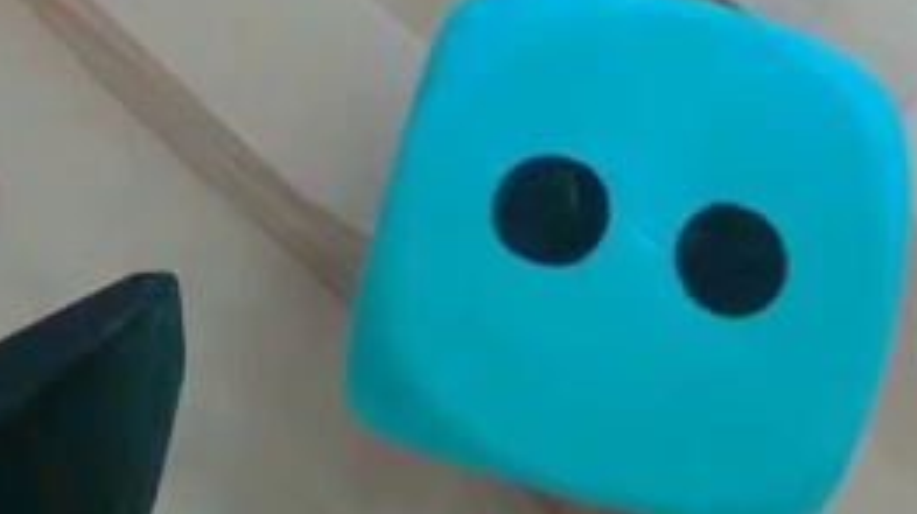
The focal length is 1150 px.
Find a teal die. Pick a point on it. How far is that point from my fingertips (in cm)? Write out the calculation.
Where the fingertips would meet: pixel (590, 331), depth ~ 10.9 cm
Teal die: pixel (631, 257), depth ~ 17.2 cm
Forward = object depth - fingertip depth = 17.2 - 10.9 = 6.3 cm
Right of the fingertips ~ 1.2 cm
Down from the fingertips ~ 0.0 cm
Distance = sqrt(forward**2 + right**2 + down**2) = sqrt(6.3**2 + 1.2**2 + 0.0**2) = 6.4 cm
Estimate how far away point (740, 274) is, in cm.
17.2
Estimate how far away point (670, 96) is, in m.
0.178
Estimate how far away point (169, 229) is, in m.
0.252
